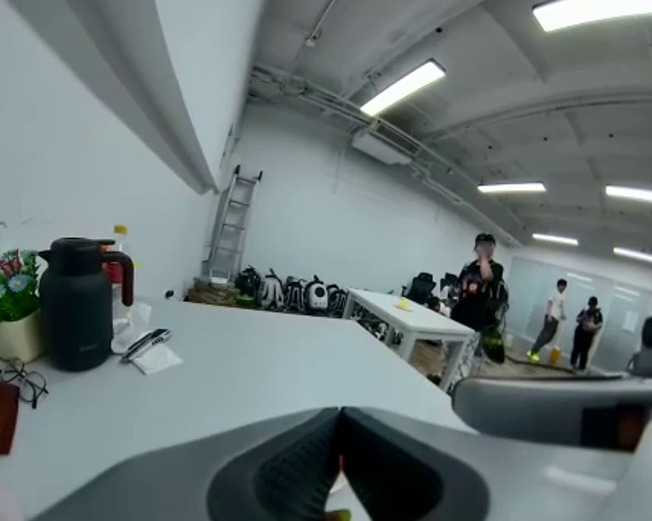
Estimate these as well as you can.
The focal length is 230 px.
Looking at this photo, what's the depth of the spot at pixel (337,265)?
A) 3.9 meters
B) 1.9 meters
A
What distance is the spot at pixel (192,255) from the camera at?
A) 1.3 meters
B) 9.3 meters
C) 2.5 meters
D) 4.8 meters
C
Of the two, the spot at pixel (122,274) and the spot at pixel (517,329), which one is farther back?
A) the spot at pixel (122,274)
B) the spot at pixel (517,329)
B
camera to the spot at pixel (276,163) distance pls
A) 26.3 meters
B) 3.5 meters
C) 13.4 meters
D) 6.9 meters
B
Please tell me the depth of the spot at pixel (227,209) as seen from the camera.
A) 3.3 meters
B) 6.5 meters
A
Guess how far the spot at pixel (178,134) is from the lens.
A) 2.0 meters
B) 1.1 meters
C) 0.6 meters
B
